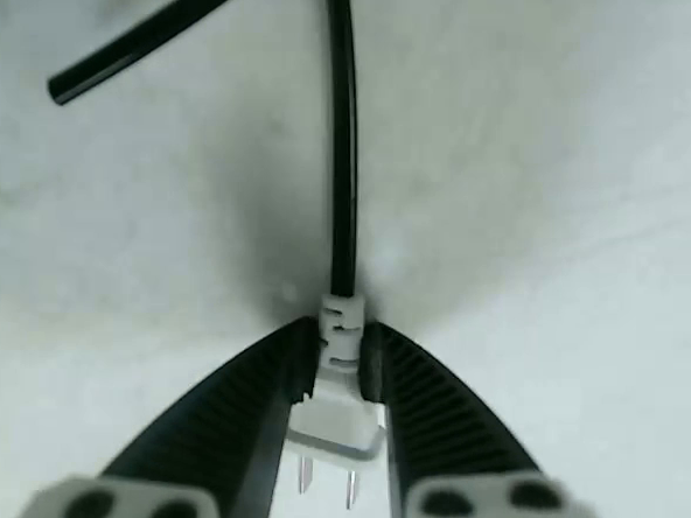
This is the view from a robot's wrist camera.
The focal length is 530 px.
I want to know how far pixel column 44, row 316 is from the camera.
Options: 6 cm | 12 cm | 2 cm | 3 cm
12 cm
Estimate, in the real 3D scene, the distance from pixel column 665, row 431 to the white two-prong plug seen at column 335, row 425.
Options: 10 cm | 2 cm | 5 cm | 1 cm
10 cm
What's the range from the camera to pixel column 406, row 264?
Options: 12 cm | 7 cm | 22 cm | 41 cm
12 cm
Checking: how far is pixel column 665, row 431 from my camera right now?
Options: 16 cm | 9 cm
16 cm
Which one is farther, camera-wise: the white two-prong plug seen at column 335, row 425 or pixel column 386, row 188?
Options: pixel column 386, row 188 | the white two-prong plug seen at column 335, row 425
the white two-prong plug seen at column 335, row 425
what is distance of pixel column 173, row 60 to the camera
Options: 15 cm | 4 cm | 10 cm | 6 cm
10 cm
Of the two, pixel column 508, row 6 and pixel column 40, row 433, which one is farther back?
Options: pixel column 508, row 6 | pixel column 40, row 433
pixel column 40, row 433
